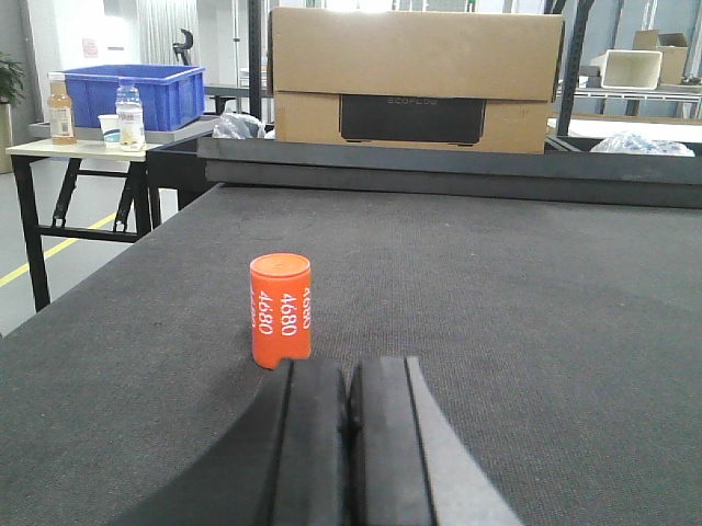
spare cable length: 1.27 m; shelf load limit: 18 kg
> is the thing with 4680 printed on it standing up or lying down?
it's standing upright.
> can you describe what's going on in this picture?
a gripper points out over a dark, textured work surface with a small cylinder marked 4680 standing in front of it. behind it there's a big cardboard box on a raised dark ledge, and off to the left a small table holds a couple of bottles, a cup and a plastic bin. it looks like a workshop or lab space.
> Does the surface at (341,156) or the surface at (499,490) sit farther from the camera? Answer in a sentence.
Comparing the surface at (341,156) with the surface at (499,490), the object at greater depth is the surface at (341,156).
> How much farther into the scene does the upright orange cylinder @ (282,310) lie than the surface at (236,447)? A rough figure will do. Answer in a sentence.
The camera's distance to the upright orange cylinder @ (282,310) is greater than its distance to the surface at (236,447) by 31 cm.
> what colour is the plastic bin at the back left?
blue
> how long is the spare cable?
the spare cable is 1.27 m long.
